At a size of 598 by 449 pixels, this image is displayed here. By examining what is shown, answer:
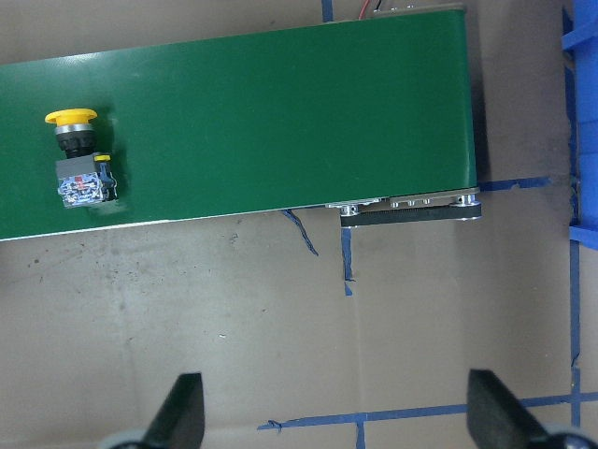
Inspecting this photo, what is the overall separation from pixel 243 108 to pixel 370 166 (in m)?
0.120

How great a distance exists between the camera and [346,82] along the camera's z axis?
36.8cm

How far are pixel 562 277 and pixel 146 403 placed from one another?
1.554 ft

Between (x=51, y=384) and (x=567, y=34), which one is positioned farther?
(x=51, y=384)

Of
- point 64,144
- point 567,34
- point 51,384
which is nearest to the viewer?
point 64,144

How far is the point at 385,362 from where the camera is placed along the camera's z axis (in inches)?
18.52

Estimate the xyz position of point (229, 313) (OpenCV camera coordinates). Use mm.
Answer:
(-81, 100, 466)

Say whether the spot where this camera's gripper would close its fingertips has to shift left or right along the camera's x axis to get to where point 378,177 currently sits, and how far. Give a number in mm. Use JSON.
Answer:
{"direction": "right", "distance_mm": 54}

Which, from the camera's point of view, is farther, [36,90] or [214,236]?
[214,236]

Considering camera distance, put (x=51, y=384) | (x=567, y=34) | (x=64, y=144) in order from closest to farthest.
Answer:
(x=64, y=144)
(x=567, y=34)
(x=51, y=384)

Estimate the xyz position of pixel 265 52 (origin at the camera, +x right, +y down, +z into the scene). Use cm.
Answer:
(-3.3, -14.3, 36.6)

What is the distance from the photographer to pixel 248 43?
0.365 m

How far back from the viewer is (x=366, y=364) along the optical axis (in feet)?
1.545

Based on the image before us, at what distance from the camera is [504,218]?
45.2 centimetres

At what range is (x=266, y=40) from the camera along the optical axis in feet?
1.194

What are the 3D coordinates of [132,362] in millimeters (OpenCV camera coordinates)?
(-189, 155, 474)

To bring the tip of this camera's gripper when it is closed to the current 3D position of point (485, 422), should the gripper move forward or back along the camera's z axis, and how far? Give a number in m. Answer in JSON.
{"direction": "back", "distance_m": 0.028}

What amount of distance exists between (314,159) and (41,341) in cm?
36.4

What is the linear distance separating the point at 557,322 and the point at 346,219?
26.4 centimetres

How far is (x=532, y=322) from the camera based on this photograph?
1.523ft

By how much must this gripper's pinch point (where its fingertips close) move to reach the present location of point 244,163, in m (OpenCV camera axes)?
(-0.063, -0.111, 0.217)

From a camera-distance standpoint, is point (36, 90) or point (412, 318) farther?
point (412, 318)

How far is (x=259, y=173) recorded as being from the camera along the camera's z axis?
1.239ft

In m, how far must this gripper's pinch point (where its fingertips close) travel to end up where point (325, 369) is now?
0.329

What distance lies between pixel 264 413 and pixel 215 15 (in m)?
0.424

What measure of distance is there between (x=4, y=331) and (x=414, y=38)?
0.515m

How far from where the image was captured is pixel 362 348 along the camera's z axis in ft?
1.539
